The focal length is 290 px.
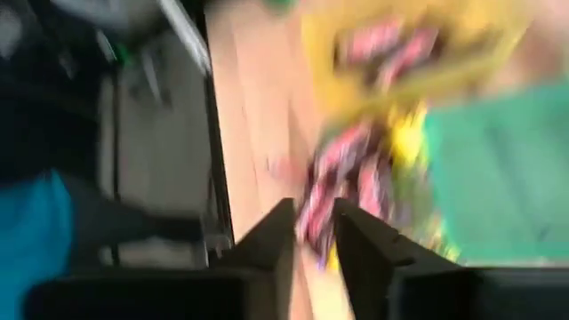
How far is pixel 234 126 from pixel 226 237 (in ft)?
0.520

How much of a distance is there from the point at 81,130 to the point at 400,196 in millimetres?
2266

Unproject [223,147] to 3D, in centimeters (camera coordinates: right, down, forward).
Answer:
(-9.8, -1.9, 42.6)

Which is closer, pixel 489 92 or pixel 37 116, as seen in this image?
pixel 489 92

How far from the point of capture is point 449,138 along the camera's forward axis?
286 mm

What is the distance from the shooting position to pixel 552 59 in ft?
0.863

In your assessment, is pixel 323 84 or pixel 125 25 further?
pixel 125 25

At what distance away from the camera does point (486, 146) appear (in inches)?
10.70

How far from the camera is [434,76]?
11.31 inches

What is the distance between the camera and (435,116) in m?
0.293

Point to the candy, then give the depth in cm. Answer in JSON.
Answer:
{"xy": [369, 188], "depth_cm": 27.6}

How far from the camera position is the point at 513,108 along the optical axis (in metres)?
0.256

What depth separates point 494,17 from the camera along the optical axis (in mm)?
290

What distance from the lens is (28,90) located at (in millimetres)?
1697

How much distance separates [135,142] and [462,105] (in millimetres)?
1971

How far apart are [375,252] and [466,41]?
29.6 cm

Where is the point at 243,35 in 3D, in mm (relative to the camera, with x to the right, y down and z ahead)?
(-74, -197, 452)

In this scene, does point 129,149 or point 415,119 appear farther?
point 129,149
